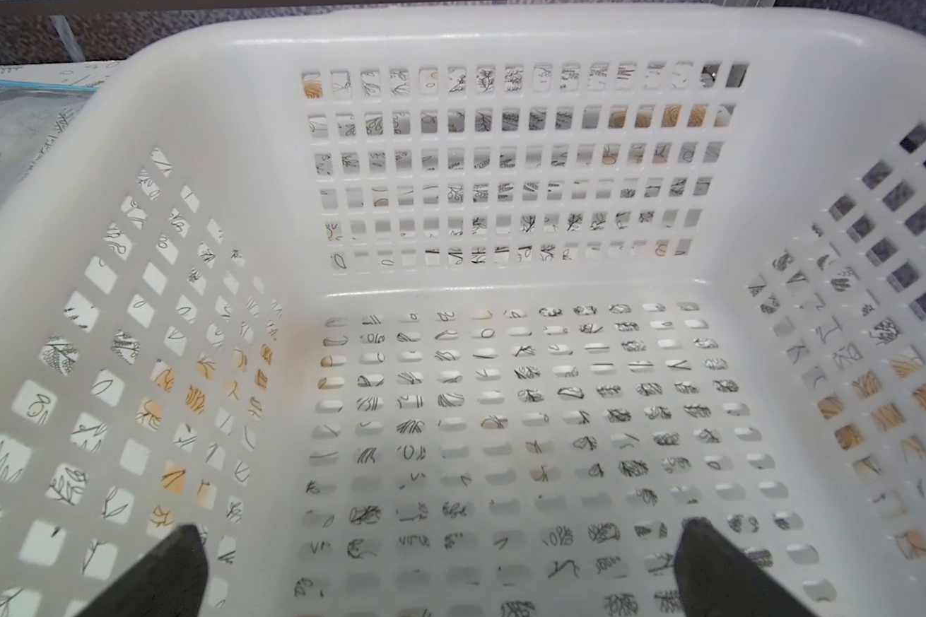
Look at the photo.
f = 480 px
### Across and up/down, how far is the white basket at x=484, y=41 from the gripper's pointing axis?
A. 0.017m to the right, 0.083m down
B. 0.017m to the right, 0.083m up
B.

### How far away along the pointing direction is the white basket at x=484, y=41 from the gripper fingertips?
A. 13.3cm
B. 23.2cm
A.

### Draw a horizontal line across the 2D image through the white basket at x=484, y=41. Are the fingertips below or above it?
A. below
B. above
A.

